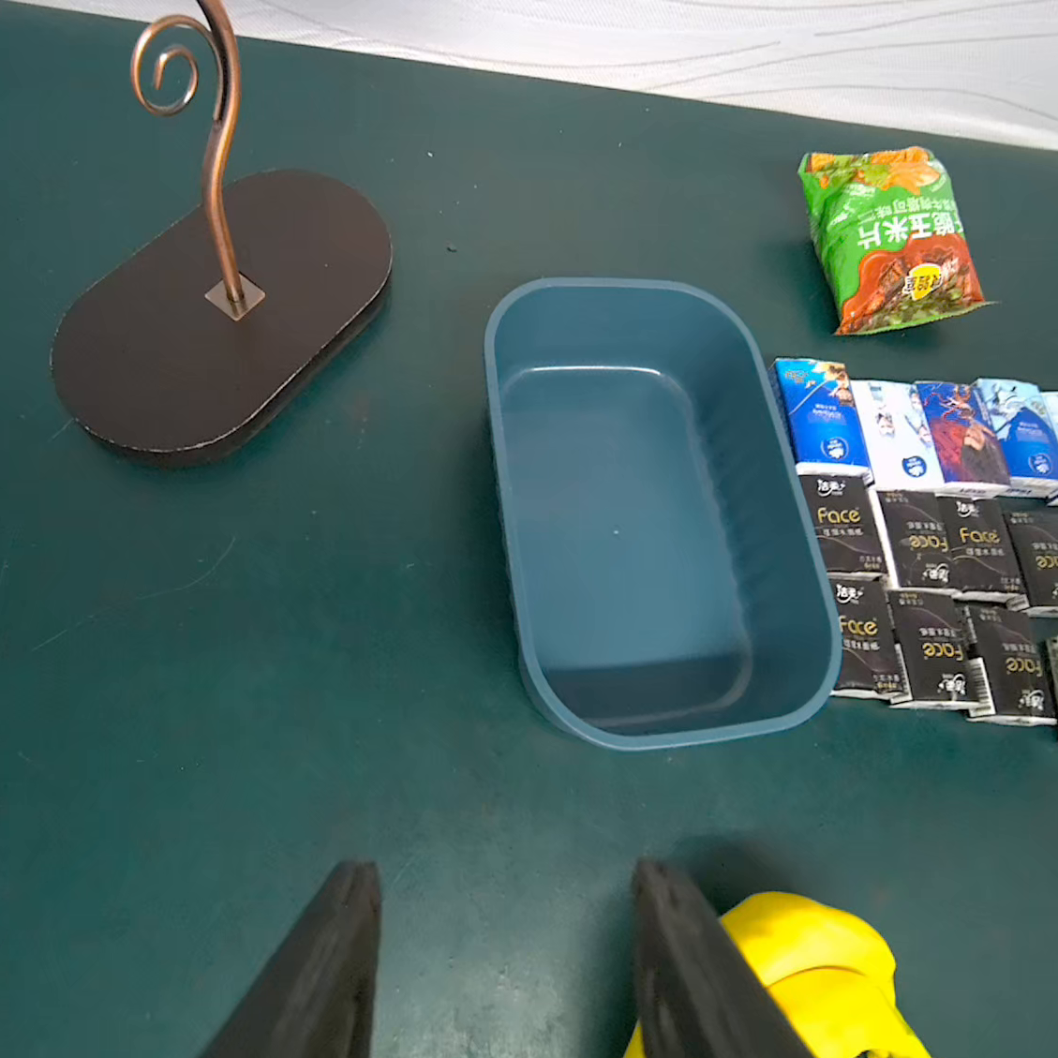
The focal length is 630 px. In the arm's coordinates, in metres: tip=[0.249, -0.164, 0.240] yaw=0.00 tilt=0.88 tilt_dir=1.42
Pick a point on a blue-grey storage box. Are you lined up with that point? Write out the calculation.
Blue-grey storage box: at (672, 591)
Spot straight below the gripper: (426, 852)
Offset right in the image ≈ 0.135 m
Offset up in the image ≈ 0.129 m
Image right, in the arm's axes = (cos(yaw), sin(yaw)) = (cos(0.00), sin(0.00)) = (1.000, 0.000)
Image up, in the arm's axes = (-sin(yaw), cos(yaw)) = (0.000, 1.000)
Move = offset right · image right + offset up · image up = 0.135 · (1.000, 0.000) + 0.129 · (0.000, 1.000) = (0.135, 0.129) m
New position = tip + move = (0.249, -0.164) + (0.135, 0.129) = (0.384, -0.035) m
Distance to move = √(0.135² + 0.129²) = 0.187 m
Lined up (within 0.02 m)? 0.187 ≥ 0.02, so no
